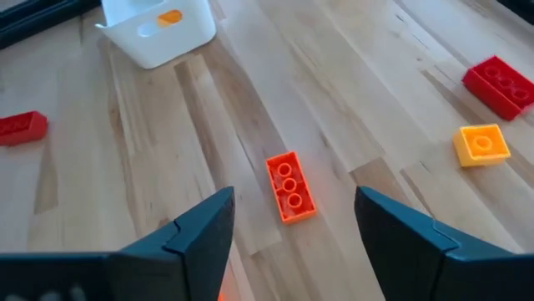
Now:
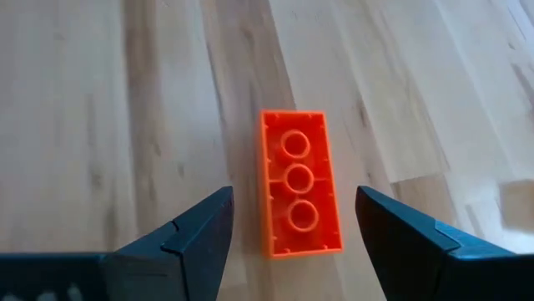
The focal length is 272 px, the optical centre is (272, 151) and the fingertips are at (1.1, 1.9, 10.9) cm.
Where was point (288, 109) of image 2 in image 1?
[278, 154]
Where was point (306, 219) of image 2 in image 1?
[296, 201]
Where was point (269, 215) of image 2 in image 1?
[278, 205]
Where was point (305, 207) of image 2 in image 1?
[295, 196]
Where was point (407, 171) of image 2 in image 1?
[357, 163]
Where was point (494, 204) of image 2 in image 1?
[419, 163]
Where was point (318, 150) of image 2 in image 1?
[295, 169]
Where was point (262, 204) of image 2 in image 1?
[275, 201]
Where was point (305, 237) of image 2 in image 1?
[298, 209]
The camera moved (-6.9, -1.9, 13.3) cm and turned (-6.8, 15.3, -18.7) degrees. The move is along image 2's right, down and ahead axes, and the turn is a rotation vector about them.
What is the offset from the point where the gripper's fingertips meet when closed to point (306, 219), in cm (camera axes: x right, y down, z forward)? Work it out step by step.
Match in image 1: (296, 201)
Lens distortion: small
With the camera's turn undone = (296, 201) rotated by (6.8, -15.3, 18.7) degrees = (212, 162)
Disparity in x = 212 − 306 = -94 px
Pixels from centre = 212 − 272 = -60 px
Depth = (focal length × move right − pixels from centre × move ahead) ÷ disparity = (272 × (-6.9) − (-60) × 13.3) ÷ (-94) = (-1876.8 − (-798)) ÷ (-94) = -1078.8 ÷ (-94) = 11.5 cm
Right of the camera = (x − centre x) × depth ÷ focal length = (306 − 272) × 11.5 ÷ 272 = 1.4 cm
Down from the camera = (y − centre y) × depth ÷ focal length = (219 − 151) × 11.5 ÷ 272 = 2.9 cm
From the fingertips = (right, down, depth) − fingertips = (1.4, 2.9, 11.5) − (1.1, 1.9, 10.9) = (0.3, 1.0, 0.6) cm
Between the fingers? maybe
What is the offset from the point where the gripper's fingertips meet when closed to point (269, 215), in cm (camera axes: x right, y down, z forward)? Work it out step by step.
Match in image 1: (278, 205)
Lens distortion: small
With the camera's turn undone = (278, 205) rotated by (6.8, -15.3, 18.7) degrees = (193, 161)
Disparity in x = 193 − 269 = -76 px
Pixels from centre = 193 − 272 = -79 px
Depth = (focal length × move right − pixels from centre × move ahead) ÷ disparity = (272 × (-6.9) − (-79) × 13.3) ÷ (-76) = (-1876.8 − (-1050.7)) ÷ (-76) = -826.1 ÷ (-76) = 10.9 cm
Right of the camera = (x − centre x) × depth ÷ focal length = (269 − 272) × 10.9 ÷ 272 = -0.1 cm
Down from the camera = (y − centre y) × depth ÷ focal length = (215 − 151) × 10.9 ÷ 272 = 2.6 cm
From the fingertips = (right, down, depth) − fingertips = (-0.1, 2.6, 10.9) − (1.1, 1.9, 10.9) = (-1.2, 0.7, 0.0) cm
Between the fingers? yes
